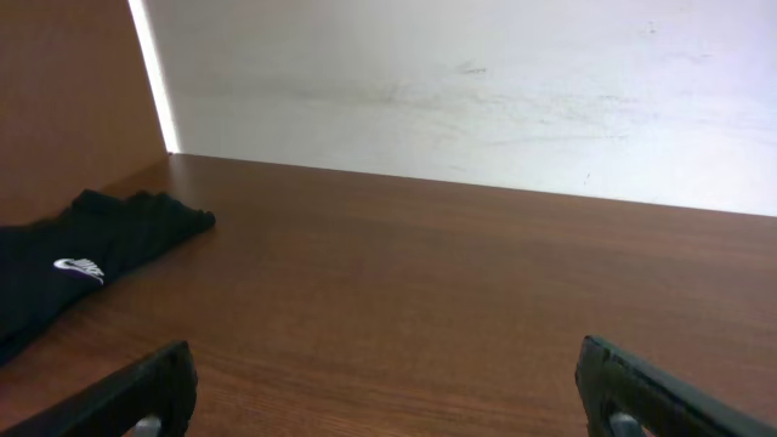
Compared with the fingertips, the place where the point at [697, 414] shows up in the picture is lower.
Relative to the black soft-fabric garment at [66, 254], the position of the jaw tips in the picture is lower.
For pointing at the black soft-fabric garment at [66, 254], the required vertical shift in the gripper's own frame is down.
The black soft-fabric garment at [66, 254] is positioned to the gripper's left.
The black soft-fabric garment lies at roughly 38 cm from the camera.
